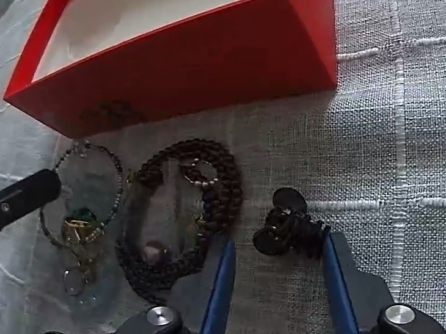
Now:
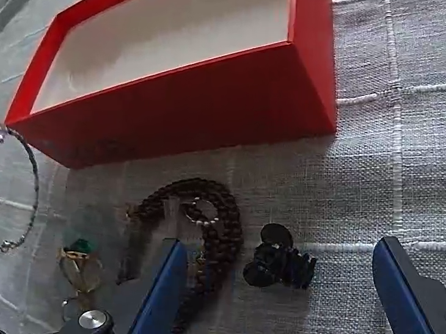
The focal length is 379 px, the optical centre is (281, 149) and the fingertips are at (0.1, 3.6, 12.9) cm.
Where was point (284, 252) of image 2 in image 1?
[295, 218]
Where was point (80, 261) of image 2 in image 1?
[82, 230]
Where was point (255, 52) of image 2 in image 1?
[246, 2]
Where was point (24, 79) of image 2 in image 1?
[24, 51]
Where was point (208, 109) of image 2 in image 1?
[203, 66]
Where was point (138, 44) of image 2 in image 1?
[135, 10]
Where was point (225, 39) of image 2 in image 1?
out of view
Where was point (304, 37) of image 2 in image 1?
out of view
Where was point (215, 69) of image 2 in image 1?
[208, 22]
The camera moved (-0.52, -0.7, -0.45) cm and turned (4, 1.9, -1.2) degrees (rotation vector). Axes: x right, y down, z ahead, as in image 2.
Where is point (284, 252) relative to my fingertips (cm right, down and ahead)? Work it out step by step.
Same point in image 1: (295, 218)
Lens distortion: small
Corrected for the turn = (295, 218) rotated by (-4, -1.9, 1.2) degrees = (281, 246)
Disparity in y = 246 - 252 = -6 px, too small to triangulate
Depth by eye: about 13.3 cm
Right of the camera = (x - centre x) * depth / focal length = (284 - 281) * 13.3 / 379 = 0.1 cm
Down from the camera = (y - centre y) * depth / focal length = (252 - 149) * 13.3 / 379 = 3.6 cm
Offset = (right, down, depth) - fingertips = (0.1, 3.6, 13.3) - (0.1, 3.6, 12.9) = (0.0, 0.0, 0.4) cm
Between the fingers? yes
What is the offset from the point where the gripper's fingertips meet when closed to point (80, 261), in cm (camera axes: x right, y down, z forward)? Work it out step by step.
Same point in image 1: (82, 230)
Lens distortion: too large to triangulate
Depth by eye: about 17.1 cm
Right of the camera: about -10.5 cm
Down from the camera: about 5.9 cm
Offset = (right, down, depth) - fingertips = (-10.5, 5.9, 17.1) - (0.1, 3.6, 12.9) = (-10.6, 2.3, 4.2) cm
Between the fingers? no
